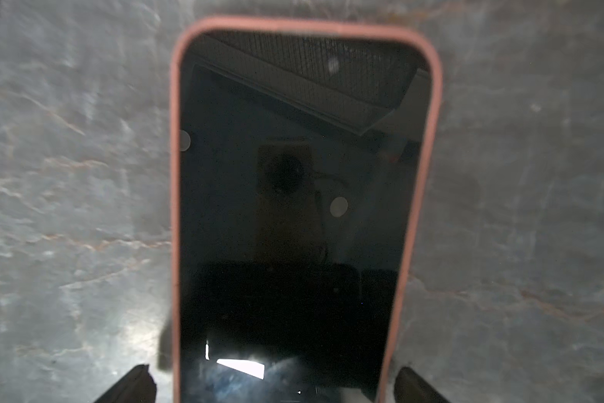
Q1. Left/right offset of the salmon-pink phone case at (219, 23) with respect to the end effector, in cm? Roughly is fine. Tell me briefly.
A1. Maybe 2 centimeters to the left.

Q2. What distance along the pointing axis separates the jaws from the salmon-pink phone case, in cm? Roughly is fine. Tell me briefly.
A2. About 3 centimeters.

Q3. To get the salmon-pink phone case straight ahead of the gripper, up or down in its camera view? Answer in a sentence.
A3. Nudge it up.

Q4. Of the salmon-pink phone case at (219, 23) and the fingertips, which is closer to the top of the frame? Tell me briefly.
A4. The salmon-pink phone case at (219, 23) is nearer the top of the frame than the fingertips.

